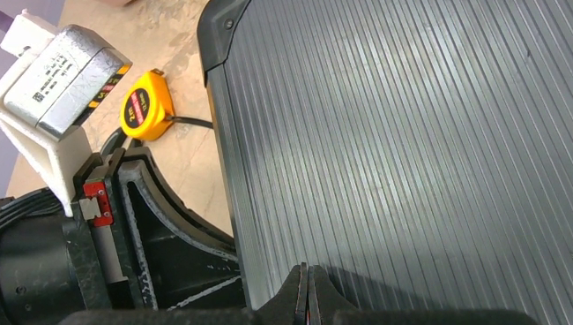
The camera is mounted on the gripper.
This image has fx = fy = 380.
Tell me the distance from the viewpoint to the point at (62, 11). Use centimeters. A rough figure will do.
56 cm
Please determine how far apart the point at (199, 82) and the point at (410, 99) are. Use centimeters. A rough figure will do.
26 cm
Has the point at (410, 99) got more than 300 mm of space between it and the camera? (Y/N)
N
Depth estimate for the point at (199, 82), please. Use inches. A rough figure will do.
14 in
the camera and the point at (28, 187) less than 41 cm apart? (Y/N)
N
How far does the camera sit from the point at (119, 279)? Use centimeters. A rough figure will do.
18 cm
